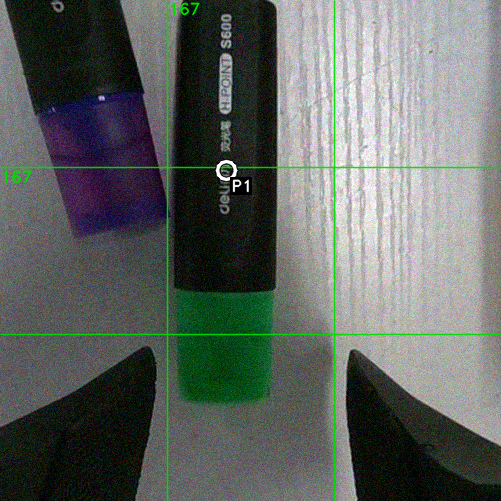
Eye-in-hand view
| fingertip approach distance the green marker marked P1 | 3 centimeters |
